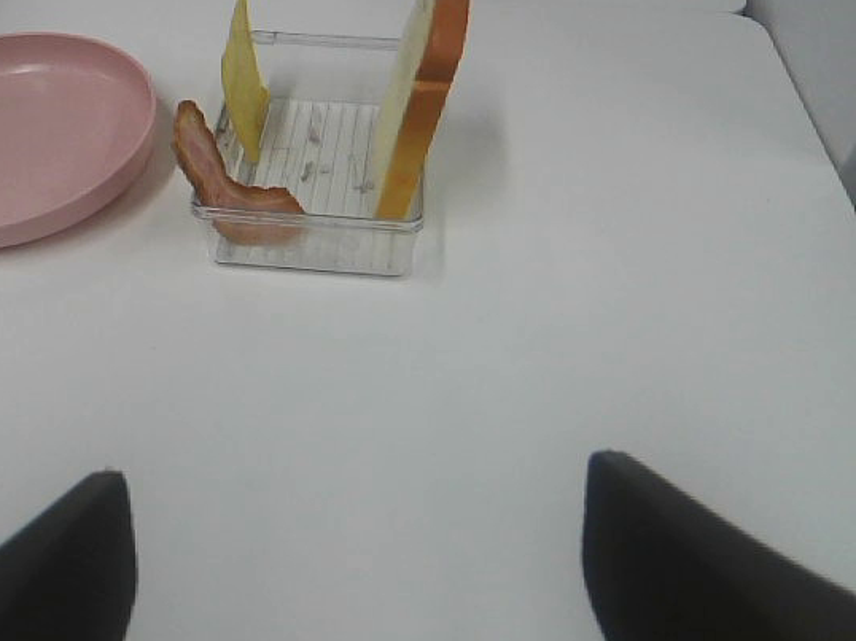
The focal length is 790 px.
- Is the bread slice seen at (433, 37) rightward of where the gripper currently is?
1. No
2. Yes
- 2
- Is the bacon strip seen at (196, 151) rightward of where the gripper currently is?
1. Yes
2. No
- 2
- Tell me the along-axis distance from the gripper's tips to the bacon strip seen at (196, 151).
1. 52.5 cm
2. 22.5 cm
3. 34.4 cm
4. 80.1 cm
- 3
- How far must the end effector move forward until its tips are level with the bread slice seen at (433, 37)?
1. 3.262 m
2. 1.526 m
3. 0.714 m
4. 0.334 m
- 4
